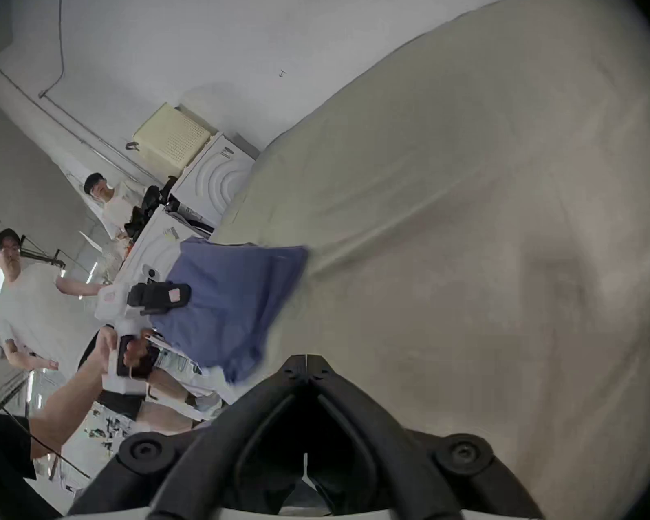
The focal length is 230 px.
### What distance is the surface at (174, 81) from the camera at? In millimetres, please. A rough figure will do. Spell it out.
one thousand twenty-two millimetres

### Give me the direct distance from the surface at (287, 236) to the surface at (214, 114). In millimetres, please. A rough figure will do. Spell it out.
one thousand four hundred ninety-six millimetres

### What is the depth value of the surface at (287, 236)? In millimetres, please. A rough figure will do. Spell it out.
three hundred fifty-five millimetres

### Is the surface at (474, 226) more distant from the camera than 90 millimetres? Reply YES or NO.
YES

